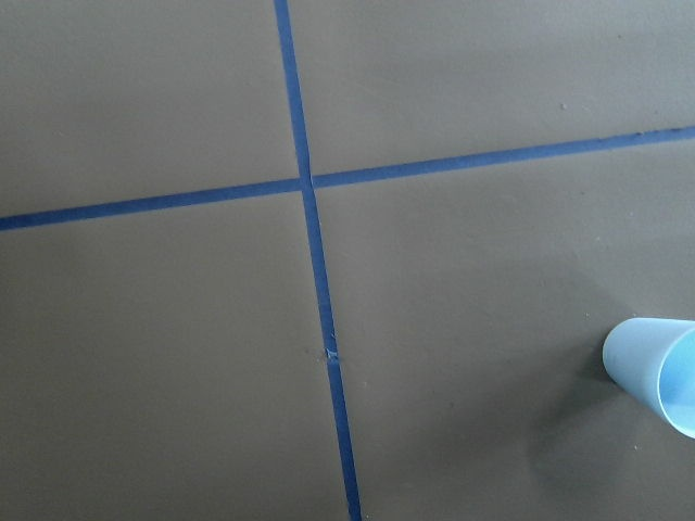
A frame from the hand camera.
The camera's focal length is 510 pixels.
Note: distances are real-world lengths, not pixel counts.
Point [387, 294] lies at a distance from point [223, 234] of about 13.3 cm.
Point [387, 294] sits 39.2 cm from the camera.
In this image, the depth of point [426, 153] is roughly 39.0 cm.
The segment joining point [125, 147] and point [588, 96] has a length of 35.7 cm.
